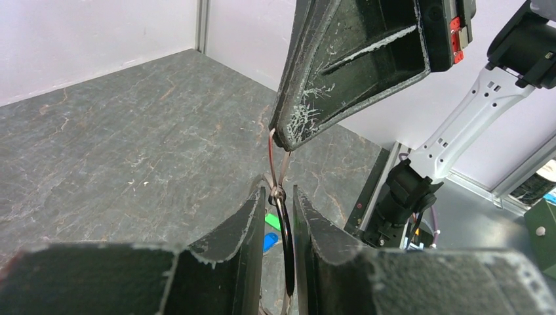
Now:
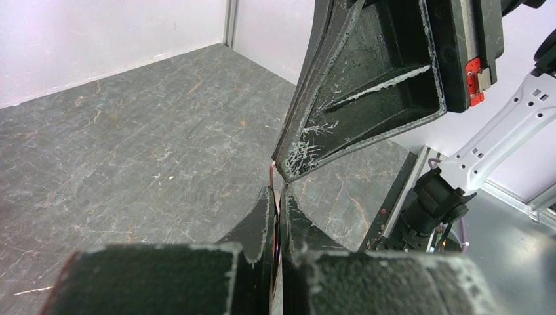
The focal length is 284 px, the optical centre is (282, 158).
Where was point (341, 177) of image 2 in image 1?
[317, 175]
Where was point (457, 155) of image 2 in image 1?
[424, 146]
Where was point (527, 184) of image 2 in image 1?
[489, 173]
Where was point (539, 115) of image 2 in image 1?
[494, 104]
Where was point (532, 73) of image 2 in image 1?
[486, 67]
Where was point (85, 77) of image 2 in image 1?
[50, 84]
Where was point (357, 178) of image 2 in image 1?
[333, 175]
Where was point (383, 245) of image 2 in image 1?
[360, 237]
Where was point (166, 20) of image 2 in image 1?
[135, 26]
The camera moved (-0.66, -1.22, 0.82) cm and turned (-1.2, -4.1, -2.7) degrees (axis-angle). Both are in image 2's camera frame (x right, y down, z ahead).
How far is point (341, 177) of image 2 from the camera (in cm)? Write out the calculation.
Match in image 1: (317, 175)
Lens distortion: small
Corrected for the turn = (317, 175) rotated by (1.2, 4.1, 2.7) degrees = (337, 171)
Shift in y = 171 − 177 = -6 px, too small to triangulate
Depth ≈ 63.4 cm
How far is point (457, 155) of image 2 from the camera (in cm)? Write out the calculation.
Match in image 1: (424, 146)
Lens distortion: small
Corrected for the turn = (424, 146) rotated by (1.2, 4.1, 2.7) degrees = (451, 147)
Shift in y = 147 − 155 = -8 px, too small to triangulate
Depth ≈ 45.8 cm
